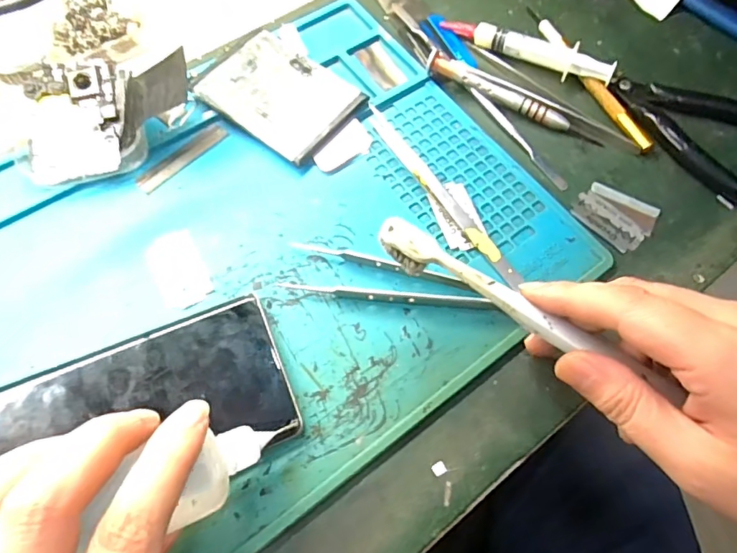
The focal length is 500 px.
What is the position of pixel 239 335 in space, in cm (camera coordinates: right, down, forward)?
(-6.0, 2.8, 24.1)

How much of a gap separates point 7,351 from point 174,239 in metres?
0.090

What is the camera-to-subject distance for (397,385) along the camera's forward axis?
0.773 ft

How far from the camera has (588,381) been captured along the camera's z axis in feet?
0.639

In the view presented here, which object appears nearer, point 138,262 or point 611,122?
point 138,262

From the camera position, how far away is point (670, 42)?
33.2cm

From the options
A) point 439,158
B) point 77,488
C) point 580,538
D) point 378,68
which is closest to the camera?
point 77,488

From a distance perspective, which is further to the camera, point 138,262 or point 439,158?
point 439,158

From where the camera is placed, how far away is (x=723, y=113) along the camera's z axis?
0.304 m

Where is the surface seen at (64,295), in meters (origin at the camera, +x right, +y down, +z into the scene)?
(-0.147, 0.009, 0.255)

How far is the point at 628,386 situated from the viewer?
7.36 inches

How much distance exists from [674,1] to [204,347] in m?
0.380

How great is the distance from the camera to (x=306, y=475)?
0.220m

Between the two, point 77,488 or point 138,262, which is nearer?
point 77,488

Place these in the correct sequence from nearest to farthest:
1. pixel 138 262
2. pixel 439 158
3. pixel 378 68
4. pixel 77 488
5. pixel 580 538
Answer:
pixel 77 488, pixel 138 262, pixel 439 158, pixel 378 68, pixel 580 538

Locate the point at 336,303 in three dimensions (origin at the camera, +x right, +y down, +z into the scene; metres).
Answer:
(-0.015, 0.014, 0.254)

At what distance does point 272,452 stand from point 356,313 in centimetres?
7.4

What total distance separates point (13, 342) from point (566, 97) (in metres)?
0.332

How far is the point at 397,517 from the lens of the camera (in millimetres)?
213

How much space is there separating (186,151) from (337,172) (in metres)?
0.087

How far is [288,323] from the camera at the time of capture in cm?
25.0

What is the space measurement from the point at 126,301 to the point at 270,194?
90mm

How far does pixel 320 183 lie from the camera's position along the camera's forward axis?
28.4 cm
